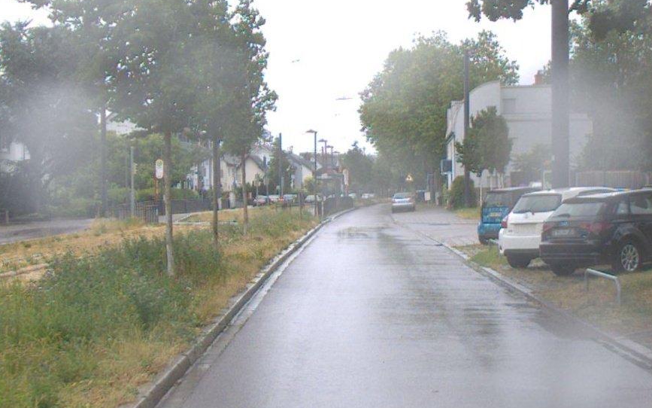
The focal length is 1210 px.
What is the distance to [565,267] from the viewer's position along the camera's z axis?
22086 millimetres

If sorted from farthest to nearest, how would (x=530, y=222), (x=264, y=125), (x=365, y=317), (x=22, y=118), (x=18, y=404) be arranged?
(x=22, y=118), (x=264, y=125), (x=530, y=222), (x=365, y=317), (x=18, y=404)

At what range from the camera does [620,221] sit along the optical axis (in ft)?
68.1

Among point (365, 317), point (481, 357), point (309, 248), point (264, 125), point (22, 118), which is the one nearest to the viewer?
point (481, 357)

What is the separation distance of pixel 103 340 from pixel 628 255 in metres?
12.8

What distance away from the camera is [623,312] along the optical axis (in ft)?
48.7

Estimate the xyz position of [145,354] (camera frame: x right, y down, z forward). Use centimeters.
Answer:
(-145, 115, 985)

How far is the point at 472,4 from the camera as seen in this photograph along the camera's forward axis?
823 inches

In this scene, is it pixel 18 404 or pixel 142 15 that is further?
pixel 142 15

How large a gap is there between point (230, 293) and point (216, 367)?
6158 mm

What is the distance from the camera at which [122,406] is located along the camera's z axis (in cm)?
783

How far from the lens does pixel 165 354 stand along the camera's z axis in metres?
10.4

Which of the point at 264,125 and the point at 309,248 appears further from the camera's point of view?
the point at 309,248

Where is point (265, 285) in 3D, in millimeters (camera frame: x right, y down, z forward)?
(-985, 1286, 20116)

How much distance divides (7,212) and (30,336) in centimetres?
6053

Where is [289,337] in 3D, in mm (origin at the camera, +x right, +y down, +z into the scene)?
(-385, 1357, 13012)

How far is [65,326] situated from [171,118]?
7480 mm

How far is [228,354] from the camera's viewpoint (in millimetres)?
11502

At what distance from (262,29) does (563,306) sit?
9.31m

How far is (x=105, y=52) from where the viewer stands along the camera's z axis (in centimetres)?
1667

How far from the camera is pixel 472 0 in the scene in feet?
68.7

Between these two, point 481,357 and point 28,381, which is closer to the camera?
point 28,381

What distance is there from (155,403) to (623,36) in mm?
11434
